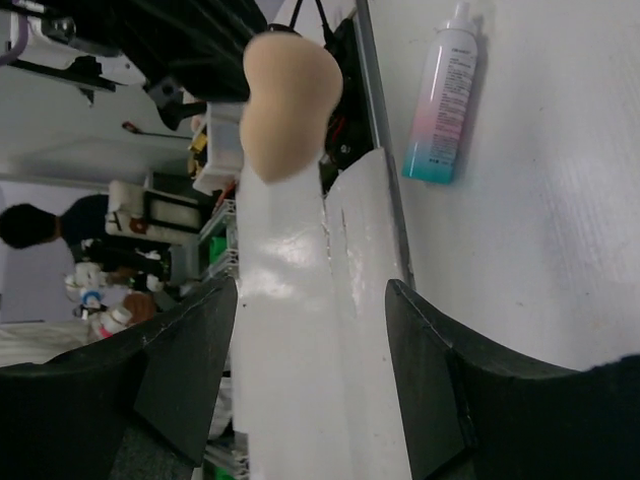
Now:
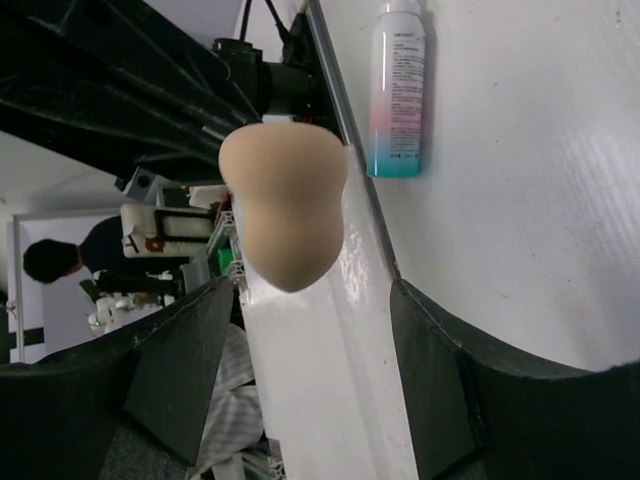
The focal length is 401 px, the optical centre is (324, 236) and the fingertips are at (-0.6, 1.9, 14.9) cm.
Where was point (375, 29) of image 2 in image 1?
[433, 42]
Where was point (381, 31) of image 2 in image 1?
[438, 45]
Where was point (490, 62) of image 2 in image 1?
[538, 88]
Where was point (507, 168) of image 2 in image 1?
[541, 185]
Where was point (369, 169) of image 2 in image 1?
[403, 171]
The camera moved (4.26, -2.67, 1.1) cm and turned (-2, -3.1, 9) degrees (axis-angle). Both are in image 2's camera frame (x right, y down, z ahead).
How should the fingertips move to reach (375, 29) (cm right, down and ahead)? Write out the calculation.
Match in image 1: (433, 42)
Lens distortion: small
With the camera's turn undone = (433, 42) rotated by (2, 3.1, -9) degrees = (425, 4)
Disparity in x = 425 - 375 = 50 px
Pixels from centre = 425 - 324 = 101 px
Depth = (focal length * move right - pixels from centre * move ahead) / disparity = (401 * 4.26 - 101 * 1.1) / 50 = (1708.26 - 111.1) / 50 = 1597.16 / 50 = 31.9 cm
Right of the camera ≈ 4.1 cm
Down from the camera ≈ -16.6 cm
Offset = (right, down, depth) - fingertips = (4.1, -16.6, 31.9) - (-0.6, 1.9, 14.9) = (4.7, -18.5, 17.0) cm
Between the fingers? no
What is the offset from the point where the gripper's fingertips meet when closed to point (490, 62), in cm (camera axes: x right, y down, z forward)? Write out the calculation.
Match in image 1: (538, 88)
Lens distortion: small
With the camera's turn undone = (538, 88) rotated by (2, 3.1, -9) degrees = (542, 32)
Disparity in x = 542 - 490 = 52 px
Pixels from centre = 542 - 324 = 218 px
Depth = (focal length * move right - pixels from centre * move ahead) / disparity = (401 * 4.26 - 218 * 1.1) / 52 = (1708.26 - 239.8) / 52 = 1468.46 / 52 = 28.2 cm
Right of the camera ≈ 11.8 cm
Down from the camera ≈ -12.5 cm
Offset = (right, down, depth) - fingertips = (11.8, -12.5, 28.2) - (-0.6, 1.9, 14.9) = (12.4, -14.4, 13.3) cm
Between the fingers? no
